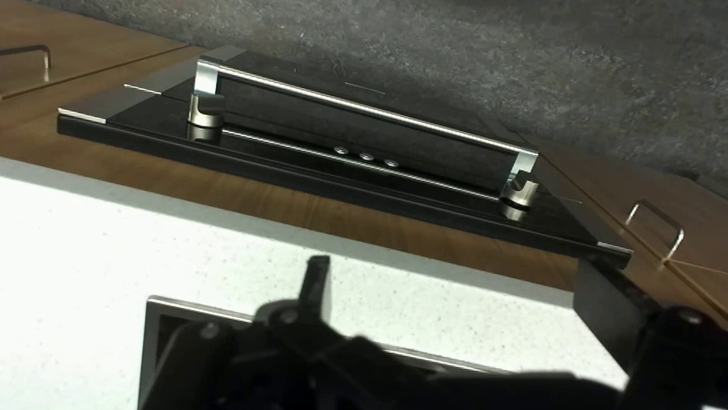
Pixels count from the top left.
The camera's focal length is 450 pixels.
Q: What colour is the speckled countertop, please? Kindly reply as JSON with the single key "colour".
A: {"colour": "white"}
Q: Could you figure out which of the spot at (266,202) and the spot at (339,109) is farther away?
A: Looks like the spot at (339,109).
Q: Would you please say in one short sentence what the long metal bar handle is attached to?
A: It is attached to the front of the black oven.
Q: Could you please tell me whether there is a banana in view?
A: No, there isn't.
